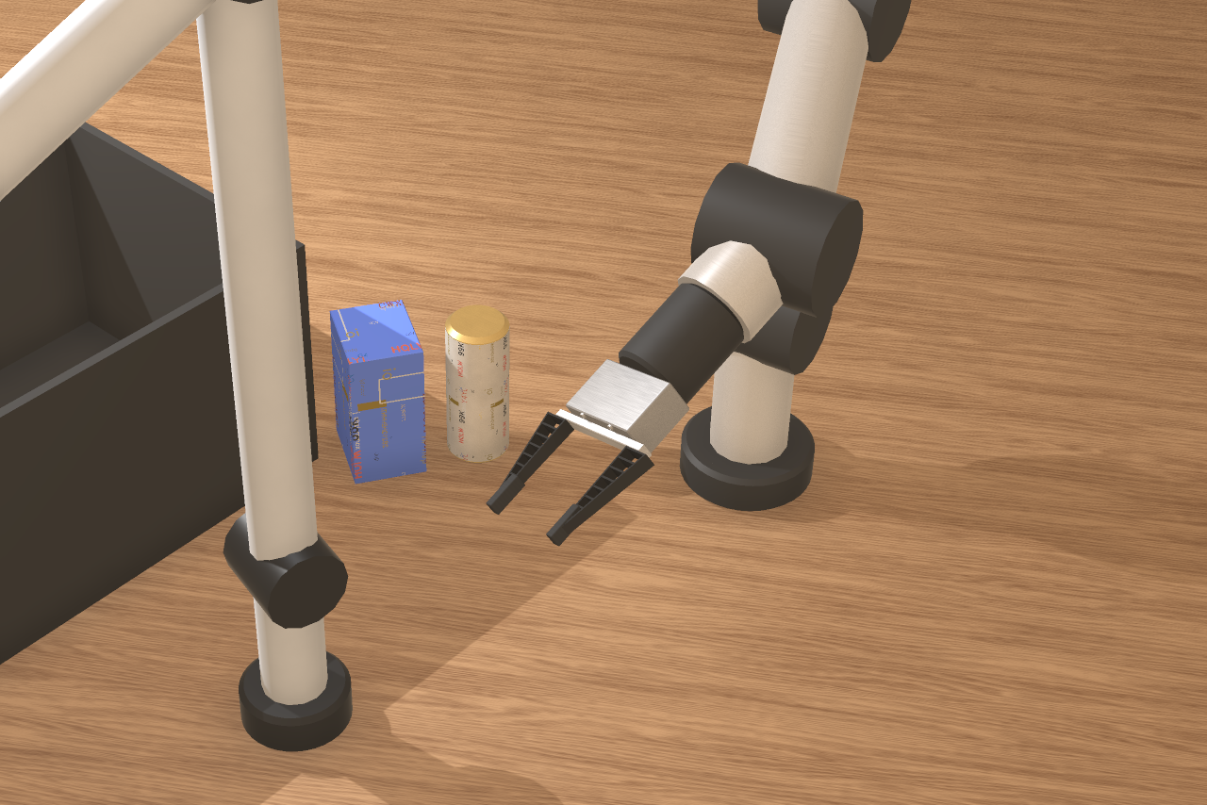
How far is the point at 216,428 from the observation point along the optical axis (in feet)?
5.88

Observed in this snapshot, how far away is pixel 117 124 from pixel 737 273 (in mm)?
1002

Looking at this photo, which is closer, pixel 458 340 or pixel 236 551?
pixel 236 551

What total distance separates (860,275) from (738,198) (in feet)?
2.02

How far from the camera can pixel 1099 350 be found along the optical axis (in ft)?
6.79

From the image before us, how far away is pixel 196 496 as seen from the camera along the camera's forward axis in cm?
180.9

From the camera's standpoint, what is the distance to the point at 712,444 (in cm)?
188.8

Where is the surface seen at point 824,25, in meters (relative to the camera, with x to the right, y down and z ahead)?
(0.163, -0.278, 1.661)

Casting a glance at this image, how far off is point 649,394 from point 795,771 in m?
0.33

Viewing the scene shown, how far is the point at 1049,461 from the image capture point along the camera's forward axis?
194.1cm

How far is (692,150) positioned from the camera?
2.32 metres

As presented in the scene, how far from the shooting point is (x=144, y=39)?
1.26 m

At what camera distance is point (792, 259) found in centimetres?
153.6

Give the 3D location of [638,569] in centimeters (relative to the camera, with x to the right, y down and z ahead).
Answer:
(2.9, 13.5, 181.8)

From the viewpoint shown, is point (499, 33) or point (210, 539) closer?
point (210, 539)

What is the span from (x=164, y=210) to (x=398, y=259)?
32.1 cm

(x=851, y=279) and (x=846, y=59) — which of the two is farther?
(x=851, y=279)
